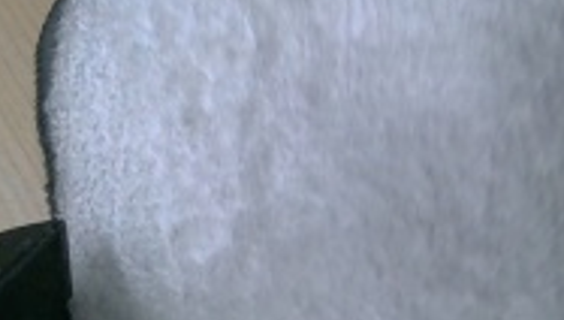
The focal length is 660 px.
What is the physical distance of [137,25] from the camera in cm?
11.3

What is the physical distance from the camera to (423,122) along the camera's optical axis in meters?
0.097

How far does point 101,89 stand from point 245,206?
0.105 ft

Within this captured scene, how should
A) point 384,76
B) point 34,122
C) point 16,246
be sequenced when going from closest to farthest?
point 16,246 < point 384,76 < point 34,122

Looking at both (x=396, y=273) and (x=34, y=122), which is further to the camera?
(x=34, y=122)

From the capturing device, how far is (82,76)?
11.0 centimetres

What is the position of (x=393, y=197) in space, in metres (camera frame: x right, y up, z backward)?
(0.016, -0.005, -0.094)

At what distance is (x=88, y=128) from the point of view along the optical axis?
105mm

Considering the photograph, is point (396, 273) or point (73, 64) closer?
point (396, 273)

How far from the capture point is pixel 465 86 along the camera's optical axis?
9.8 centimetres

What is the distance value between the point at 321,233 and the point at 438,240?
0.017 metres

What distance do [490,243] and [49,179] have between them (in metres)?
0.071

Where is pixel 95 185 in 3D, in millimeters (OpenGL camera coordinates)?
(-28, -4, -101)

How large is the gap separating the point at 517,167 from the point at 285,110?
35mm

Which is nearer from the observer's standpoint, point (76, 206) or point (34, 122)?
point (76, 206)

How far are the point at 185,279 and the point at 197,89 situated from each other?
0.030 m

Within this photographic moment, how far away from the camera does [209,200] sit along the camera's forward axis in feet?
0.320

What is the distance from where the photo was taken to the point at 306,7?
0.108 metres

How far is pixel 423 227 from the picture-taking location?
0.091m

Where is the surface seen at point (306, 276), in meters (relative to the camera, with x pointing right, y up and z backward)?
(0.003, -0.016, -0.091)

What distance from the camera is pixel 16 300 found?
7.6cm

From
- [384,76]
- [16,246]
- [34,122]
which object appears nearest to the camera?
[16,246]

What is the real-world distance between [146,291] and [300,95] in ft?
0.121
